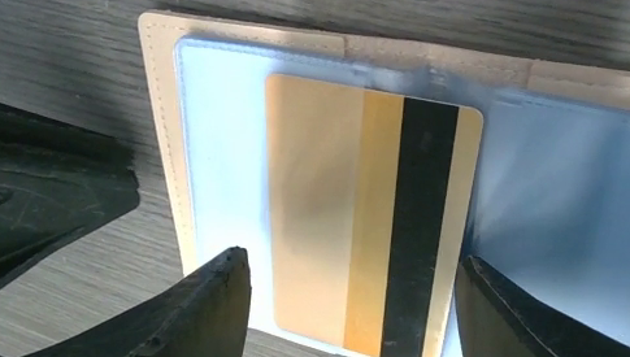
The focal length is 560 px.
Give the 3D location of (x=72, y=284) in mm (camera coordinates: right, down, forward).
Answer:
(-98, 43, 234)

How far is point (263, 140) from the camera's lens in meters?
0.150

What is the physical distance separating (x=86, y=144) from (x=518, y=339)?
0.455 feet

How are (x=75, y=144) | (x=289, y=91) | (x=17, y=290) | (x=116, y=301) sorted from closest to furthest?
(x=289, y=91)
(x=75, y=144)
(x=116, y=301)
(x=17, y=290)

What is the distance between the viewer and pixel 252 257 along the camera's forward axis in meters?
0.173

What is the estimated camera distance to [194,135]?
6.30 inches

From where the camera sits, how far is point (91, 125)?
18.7cm

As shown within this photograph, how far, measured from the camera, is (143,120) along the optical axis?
17.8 centimetres

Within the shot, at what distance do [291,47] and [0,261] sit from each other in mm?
100

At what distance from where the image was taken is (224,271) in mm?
127

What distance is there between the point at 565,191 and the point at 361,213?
0.051 meters

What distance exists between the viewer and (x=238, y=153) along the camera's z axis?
0.513ft

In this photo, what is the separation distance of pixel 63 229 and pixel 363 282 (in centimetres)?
8.7

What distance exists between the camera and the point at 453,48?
128 mm

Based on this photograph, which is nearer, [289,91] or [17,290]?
[289,91]

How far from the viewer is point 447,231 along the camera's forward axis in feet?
0.462

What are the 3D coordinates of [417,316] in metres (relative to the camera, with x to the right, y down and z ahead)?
(0.030, 0.040, 0.158)

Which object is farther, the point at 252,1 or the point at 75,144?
the point at 75,144

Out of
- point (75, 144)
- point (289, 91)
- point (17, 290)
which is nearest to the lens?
point (289, 91)

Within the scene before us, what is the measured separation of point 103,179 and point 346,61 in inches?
3.15

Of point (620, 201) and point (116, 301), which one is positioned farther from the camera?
point (116, 301)

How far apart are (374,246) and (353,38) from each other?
0.054 metres

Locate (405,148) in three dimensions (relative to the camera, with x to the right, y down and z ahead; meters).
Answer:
(0.022, -0.007, 0.134)
